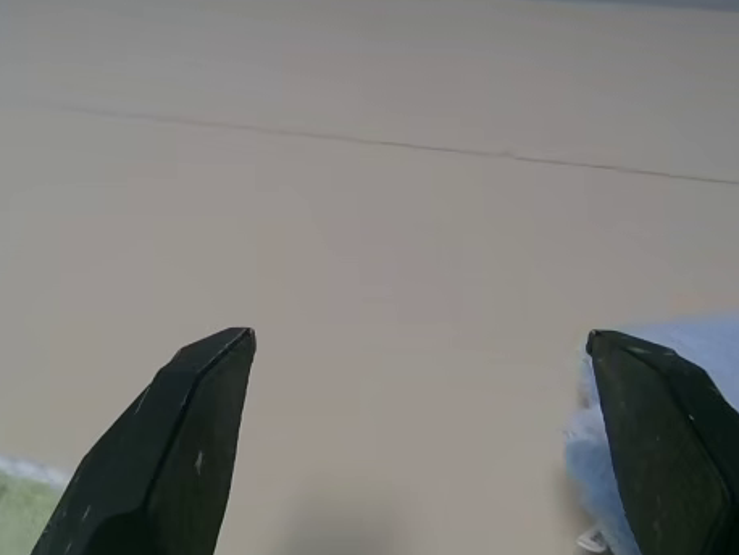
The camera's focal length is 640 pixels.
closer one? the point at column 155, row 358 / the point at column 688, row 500 point at column 688, row 500
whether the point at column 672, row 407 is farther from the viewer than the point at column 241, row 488 no
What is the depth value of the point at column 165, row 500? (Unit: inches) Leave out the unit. 3.0
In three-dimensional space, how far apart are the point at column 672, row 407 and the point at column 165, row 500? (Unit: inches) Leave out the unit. 2.7
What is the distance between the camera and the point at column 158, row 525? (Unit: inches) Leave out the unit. 2.9
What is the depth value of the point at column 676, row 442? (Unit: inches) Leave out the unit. 3.4
